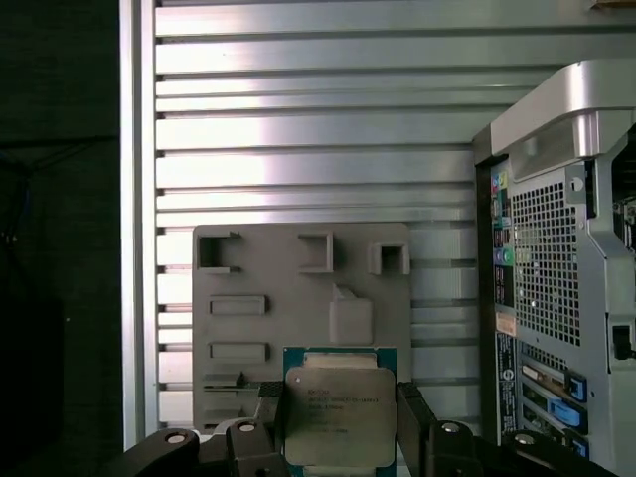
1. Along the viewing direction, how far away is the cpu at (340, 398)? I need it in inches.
5.9
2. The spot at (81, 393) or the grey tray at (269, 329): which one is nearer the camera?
grey tray at (269, 329)
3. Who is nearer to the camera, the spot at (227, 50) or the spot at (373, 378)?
spot at (373, 378)
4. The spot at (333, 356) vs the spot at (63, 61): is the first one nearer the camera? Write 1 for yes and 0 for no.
1
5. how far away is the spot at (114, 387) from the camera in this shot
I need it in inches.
47.9
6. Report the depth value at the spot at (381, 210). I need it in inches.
15.8
